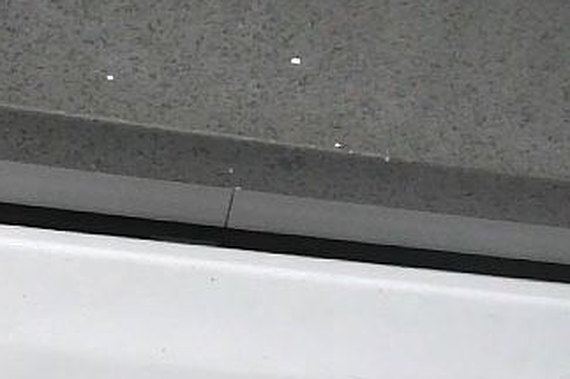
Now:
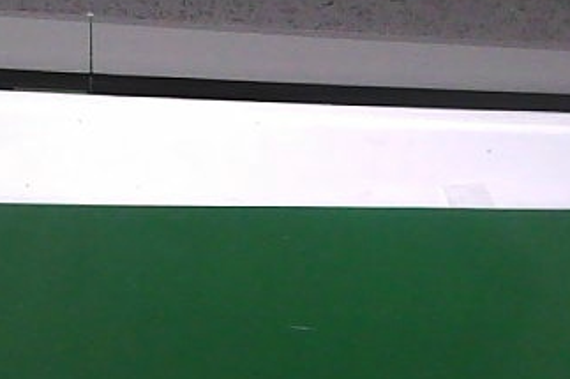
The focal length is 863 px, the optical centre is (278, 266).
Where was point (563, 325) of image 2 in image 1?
out of view
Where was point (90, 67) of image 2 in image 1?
[226, 223]
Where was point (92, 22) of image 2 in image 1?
[237, 190]
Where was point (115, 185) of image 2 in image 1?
[245, 355]
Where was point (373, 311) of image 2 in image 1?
out of view
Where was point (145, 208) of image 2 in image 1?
out of view
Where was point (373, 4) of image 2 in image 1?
[512, 197]
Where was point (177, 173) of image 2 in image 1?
[303, 344]
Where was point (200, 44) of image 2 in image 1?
[335, 214]
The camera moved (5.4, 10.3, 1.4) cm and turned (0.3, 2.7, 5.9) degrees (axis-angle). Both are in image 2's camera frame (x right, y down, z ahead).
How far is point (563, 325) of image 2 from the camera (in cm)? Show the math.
Same point in image 1: out of view, so can't triangulate
Estimated depth ≈ 37.0 cm
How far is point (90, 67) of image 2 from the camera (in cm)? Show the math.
Same point in image 1: (226, 223)
Lens distortion: small
With the camera's turn undone = (226, 223) rotated by (-0.3, -2.7, -5.9) degrees = (181, 235)
Disparity in y = 235 - 67 = 168 px
Pixels from centre = 235 - 266 = -31 px
Depth = (focal length * move down - pixels from centre * move ahead) / disparity = (863 * 10.3 - (-31) * 1.4) / 168 = (8888.9 - (-43.4)) / 168 = 8932.3 / 168 = 53.2 cm
